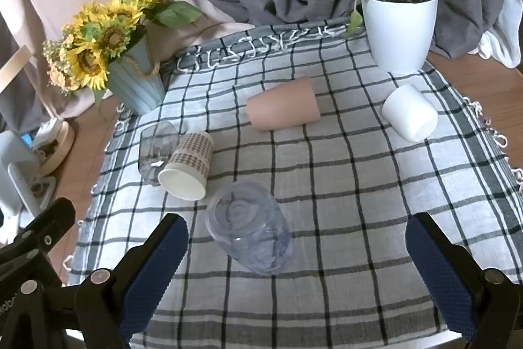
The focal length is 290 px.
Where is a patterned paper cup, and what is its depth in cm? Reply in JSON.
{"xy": [189, 165], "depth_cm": 37.9}
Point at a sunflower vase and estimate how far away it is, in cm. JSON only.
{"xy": [135, 85], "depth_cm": 53.0}
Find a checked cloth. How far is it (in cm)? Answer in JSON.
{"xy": [362, 212], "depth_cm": 35.3}
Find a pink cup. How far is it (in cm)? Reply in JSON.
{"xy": [285, 109], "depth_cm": 43.8}
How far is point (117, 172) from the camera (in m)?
0.480
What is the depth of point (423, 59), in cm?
50.6
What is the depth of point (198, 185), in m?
0.383
